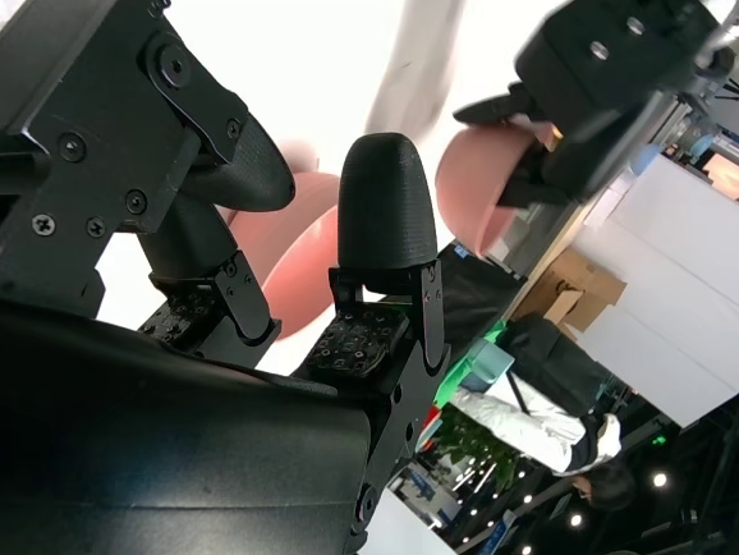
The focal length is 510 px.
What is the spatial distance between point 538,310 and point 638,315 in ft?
1.775

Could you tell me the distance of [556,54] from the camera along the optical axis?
24.1 cm

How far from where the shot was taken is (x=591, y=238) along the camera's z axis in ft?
7.354

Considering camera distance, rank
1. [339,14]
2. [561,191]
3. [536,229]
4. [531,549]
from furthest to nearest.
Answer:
[531,549] > [536,229] > [561,191] > [339,14]

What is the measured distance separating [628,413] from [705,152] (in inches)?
98.52

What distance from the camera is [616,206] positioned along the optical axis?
2.123m

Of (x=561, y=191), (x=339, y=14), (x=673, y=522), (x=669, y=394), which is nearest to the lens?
(x=339, y=14)

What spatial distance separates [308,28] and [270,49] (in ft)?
0.089

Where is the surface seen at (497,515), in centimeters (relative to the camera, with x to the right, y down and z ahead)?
(113.3, 210.4, 434.2)

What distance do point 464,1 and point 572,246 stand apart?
2101 mm

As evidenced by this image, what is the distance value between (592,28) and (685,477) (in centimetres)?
421.8

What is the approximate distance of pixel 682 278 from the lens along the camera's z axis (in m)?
2.122

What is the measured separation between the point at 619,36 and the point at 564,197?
113 mm

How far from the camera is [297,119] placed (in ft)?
1.029

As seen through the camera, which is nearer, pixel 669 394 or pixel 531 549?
pixel 669 394

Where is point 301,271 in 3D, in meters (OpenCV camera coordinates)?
(-0.052, -0.004, 0.388)

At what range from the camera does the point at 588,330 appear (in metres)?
2.448

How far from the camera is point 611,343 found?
2415 mm

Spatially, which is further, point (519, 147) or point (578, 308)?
point (578, 308)

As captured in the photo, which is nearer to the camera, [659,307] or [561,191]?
[561,191]

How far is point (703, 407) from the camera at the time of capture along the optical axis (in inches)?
92.12

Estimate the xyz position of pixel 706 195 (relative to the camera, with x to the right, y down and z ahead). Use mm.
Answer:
(1349, -331, 1969)

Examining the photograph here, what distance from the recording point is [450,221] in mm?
410
